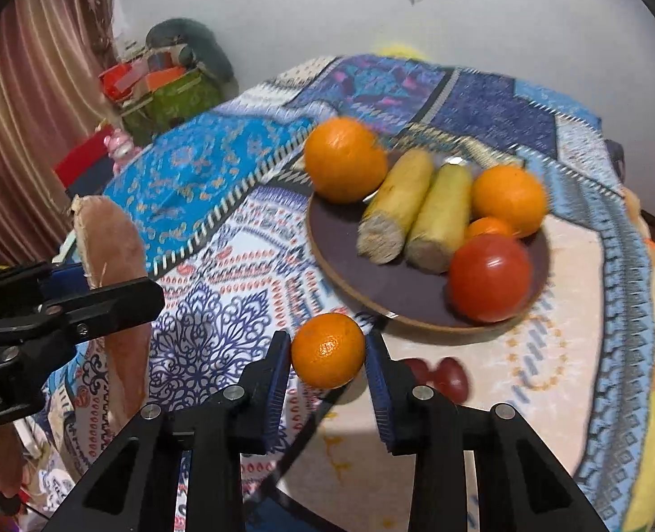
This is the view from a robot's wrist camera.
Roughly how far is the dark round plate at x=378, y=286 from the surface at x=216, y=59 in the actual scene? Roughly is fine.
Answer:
155 cm
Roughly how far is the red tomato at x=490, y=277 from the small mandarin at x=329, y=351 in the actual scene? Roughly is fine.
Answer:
9 cm
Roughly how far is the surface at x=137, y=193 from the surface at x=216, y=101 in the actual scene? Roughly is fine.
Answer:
141 cm
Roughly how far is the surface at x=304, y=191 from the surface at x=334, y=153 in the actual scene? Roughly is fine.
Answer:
7 cm
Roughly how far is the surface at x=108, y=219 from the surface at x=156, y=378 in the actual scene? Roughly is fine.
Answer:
12 cm
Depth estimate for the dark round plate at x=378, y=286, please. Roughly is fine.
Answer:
17 cm
